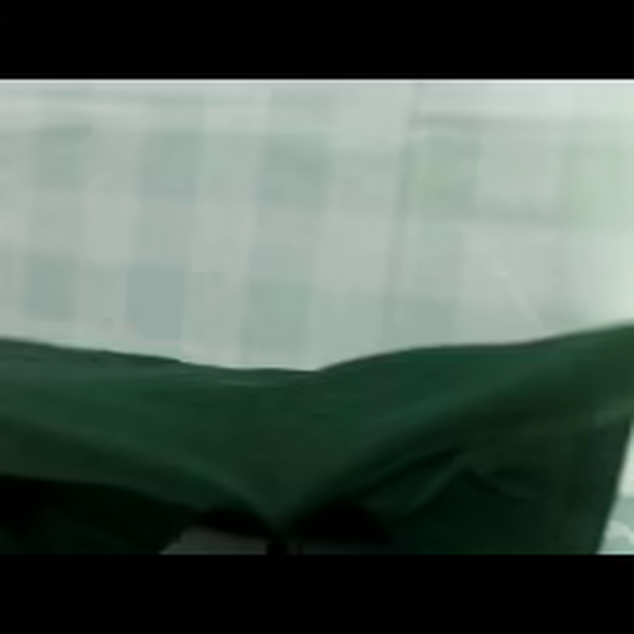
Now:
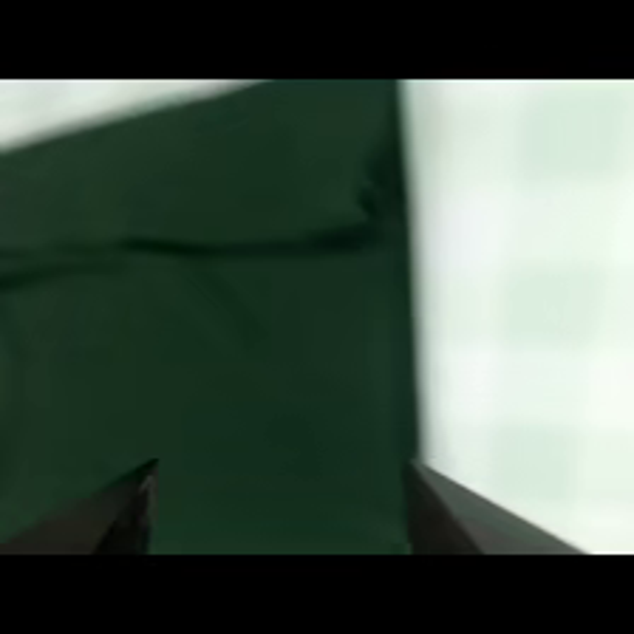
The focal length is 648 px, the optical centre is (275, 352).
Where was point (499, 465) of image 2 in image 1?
out of view
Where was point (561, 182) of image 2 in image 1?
out of view
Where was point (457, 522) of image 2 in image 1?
on the gripper
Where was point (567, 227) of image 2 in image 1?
out of view
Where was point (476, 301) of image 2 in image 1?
out of view
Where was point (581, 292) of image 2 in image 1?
out of view
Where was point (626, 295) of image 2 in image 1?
out of view
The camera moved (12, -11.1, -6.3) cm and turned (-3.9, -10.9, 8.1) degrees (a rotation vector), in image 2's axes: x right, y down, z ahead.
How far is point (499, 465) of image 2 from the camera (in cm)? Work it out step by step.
Same point in image 1: out of view, so can't triangulate
Depth by eye ≈ 33.1 cm
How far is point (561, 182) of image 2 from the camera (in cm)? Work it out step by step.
Same point in image 1: out of view, so can't triangulate
Depth by eye ≈ 29.3 cm
